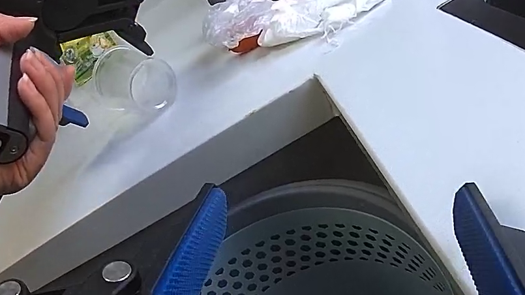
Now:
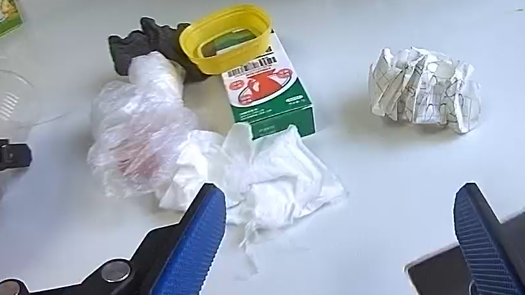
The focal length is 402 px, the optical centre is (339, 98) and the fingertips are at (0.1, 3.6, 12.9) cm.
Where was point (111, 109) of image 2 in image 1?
[218, 15]
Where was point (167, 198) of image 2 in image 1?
[267, 34]
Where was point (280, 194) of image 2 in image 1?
[345, 9]
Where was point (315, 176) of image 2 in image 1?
out of view
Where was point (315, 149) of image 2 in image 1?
out of view
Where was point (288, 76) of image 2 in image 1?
out of view
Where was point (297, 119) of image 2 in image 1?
out of view
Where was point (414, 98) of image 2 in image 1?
out of view
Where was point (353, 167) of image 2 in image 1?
out of view
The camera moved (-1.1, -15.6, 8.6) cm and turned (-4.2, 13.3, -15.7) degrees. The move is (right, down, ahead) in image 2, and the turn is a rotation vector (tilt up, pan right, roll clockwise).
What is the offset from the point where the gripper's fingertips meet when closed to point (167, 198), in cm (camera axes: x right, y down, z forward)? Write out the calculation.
In image 1: (267, 34)
Lens distortion: significant, but it mostly cancels in the depth
Without the rotation = (267, 34) rotated by (4.2, -13.3, 15.7) degrees = (190, -34)
Disparity in y = -34 - 198 = -232 px
Pixels from centre = -34 - 98 = -132 px
Depth = (focal length * move down - pixels from centre * move ahead) / disparity = (402 * (-15.6) - (-132) * 8.6) / (-232) = (-6271.2 - (-1135.2)) / (-232) = -5136 / (-232) = 22.1 cm
Right of the camera ≈ -10.4 cm
Down from the camera ≈ 6.0 cm
From the fingertips = (right, down, depth) - fingertips = (-10.4, 6.0, 22.1) - (0.1, 3.6, 12.9) = (-10.5, 2.4, 9.2) cm
Between the fingers? no
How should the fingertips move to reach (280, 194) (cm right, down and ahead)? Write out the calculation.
In image 1: (345, 9)
Lens distortion: small
Without the rotation = (345, 9) rotated by (4.2, -13.3, 15.7) degrees = (280, -32)
Disparity in y = -32 - 194 = -226 px
Pixels from centre = -32 - 98 = -130 px
Depth = (focal length * move down - pixels from centre * move ahead) / disparity = (402 * (-15.6) - (-130) * 8.6) / (-226) = (-6271.2 - (-1118)) / (-226) = -5153.2 / (-226) = 22.8 cm
Right of the camera ≈ -3.5 cm
Down from the camera ≈ 5.6 cm
From the fingertips = (right, down, depth) - fingertips = (-3.5, 5.6, 22.8) - (0.1, 3.6, 12.9) = (-3.6, 2.0, 9.9) cm
Between the fingers? no
